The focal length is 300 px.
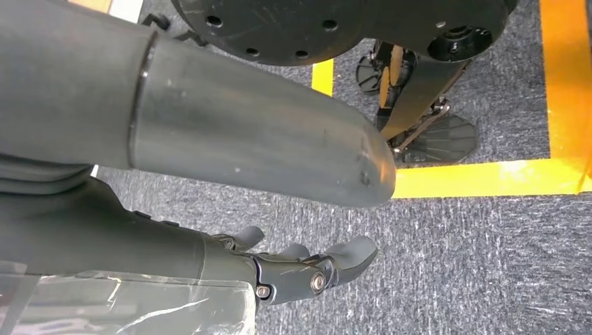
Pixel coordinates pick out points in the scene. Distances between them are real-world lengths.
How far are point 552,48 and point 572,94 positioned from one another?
0.11m

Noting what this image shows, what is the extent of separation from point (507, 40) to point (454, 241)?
1.477ft

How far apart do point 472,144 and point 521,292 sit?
0.29 meters

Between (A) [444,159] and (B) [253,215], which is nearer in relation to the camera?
(A) [444,159]

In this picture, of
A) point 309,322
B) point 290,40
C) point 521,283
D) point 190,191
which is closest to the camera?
point 290,40

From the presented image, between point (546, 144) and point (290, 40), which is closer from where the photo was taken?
point (290, 40)

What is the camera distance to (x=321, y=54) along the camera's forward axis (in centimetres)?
20.4

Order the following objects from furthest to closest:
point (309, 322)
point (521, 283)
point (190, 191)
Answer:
point (190, 191) → point (309, 322) → point (521, 283)

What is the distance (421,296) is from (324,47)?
596 mm

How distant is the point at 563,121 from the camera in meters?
0.56

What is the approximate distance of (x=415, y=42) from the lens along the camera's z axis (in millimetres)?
267

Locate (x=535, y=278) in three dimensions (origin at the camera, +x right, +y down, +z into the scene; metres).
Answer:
(0.429, 0.190, 0.531)

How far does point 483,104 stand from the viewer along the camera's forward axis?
2.099 ft

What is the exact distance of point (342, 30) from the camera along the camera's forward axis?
0.587 ft

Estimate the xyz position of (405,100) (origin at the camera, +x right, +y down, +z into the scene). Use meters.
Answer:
(0.150, -0.096, 0.404)

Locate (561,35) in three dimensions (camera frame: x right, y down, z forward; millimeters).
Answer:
(532, -271, 594)

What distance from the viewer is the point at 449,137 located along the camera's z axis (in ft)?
2.14

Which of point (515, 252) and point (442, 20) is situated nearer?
point (442, 20)

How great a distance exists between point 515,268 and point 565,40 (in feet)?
1.51

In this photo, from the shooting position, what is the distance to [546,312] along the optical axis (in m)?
0.51

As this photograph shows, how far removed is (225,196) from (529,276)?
826mm

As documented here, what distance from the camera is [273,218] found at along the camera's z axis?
0.89m

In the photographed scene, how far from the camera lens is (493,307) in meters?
0.55
